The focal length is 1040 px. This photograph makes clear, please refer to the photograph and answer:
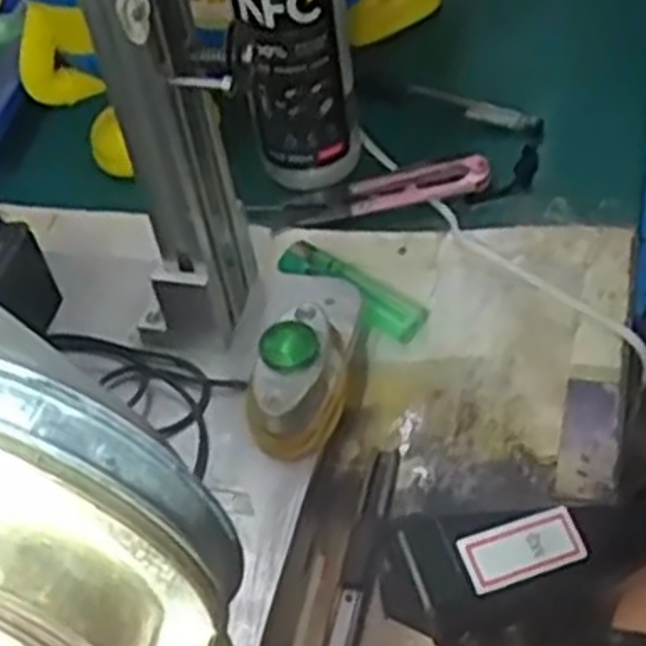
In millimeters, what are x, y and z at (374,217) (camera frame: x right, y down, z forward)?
(25, -51, 509)

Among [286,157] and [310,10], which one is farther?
[286,157]

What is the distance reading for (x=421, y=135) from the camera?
537 millimetres

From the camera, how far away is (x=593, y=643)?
26.6cm

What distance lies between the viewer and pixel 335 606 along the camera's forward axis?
0.379 m

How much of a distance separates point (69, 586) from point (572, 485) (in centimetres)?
24.1

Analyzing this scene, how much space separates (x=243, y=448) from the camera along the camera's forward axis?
0.406 metres

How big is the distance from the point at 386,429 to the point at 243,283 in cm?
8.9

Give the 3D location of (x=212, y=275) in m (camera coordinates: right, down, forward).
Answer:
(-0.044, -0.019, 0.420)

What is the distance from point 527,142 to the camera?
50.9cm

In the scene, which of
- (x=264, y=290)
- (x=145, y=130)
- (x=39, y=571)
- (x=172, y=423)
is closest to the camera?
(x=39, y=571)

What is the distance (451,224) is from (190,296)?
14.1 cm

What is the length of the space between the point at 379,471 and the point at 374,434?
0.058 ft

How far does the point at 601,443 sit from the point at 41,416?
0.850 ft

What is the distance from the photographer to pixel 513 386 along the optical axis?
1.402ft

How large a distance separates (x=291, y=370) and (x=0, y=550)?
204 mm

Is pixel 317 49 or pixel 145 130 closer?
pixel 145 130

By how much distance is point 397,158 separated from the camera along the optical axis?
541 mm

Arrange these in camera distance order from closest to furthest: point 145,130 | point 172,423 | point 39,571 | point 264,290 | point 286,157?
point 39,571 < point 145,130 < point 172,423 < point 264,290 < point 286,157

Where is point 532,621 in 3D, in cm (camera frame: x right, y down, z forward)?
(5.5, 7.8, 26.7)

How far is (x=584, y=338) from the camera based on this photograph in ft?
1.421

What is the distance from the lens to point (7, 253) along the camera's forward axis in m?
0.370

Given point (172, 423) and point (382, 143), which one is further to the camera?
point (382, 143)
